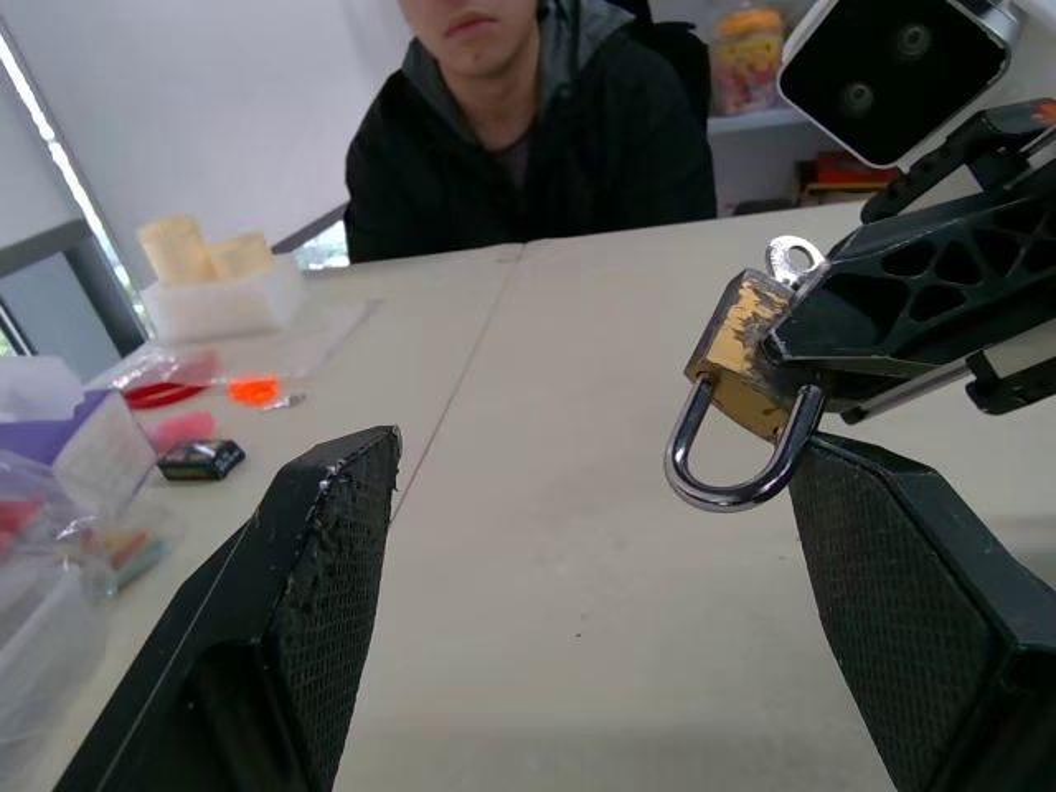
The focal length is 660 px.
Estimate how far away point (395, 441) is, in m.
0.102
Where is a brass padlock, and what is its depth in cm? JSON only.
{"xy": [743, 355], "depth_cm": 10.1}
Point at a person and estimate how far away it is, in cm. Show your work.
Position in the image: (528, 149)
Edges: (353, 135), (694, 93)
Span in the image = √((694 - 353)² + (135 - 93)²) = 344 px
Real span ≈ 43.7 cm
Distance = focal length × real span / span in the image = 660 × 43.7 / 344 = 83.8 cm
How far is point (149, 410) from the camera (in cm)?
49.7
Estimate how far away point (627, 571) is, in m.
0.284
